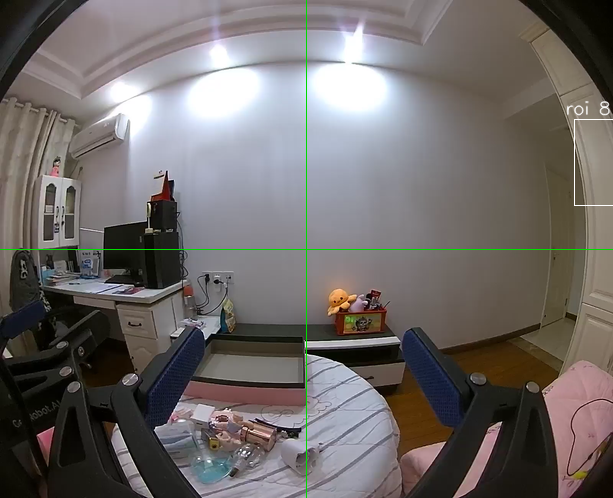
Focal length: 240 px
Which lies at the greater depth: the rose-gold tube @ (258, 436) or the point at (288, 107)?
the point at (288, 107)
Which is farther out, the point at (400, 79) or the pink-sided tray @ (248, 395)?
the point at (400, 79)
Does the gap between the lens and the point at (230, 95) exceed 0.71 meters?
yes
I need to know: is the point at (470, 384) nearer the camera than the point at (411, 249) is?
yes
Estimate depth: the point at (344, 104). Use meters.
1.50 meters
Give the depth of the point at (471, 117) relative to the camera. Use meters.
1.47 meters
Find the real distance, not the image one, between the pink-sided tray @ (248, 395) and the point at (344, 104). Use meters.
1.88 meters
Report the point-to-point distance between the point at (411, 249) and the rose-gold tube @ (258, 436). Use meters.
1.61 meters
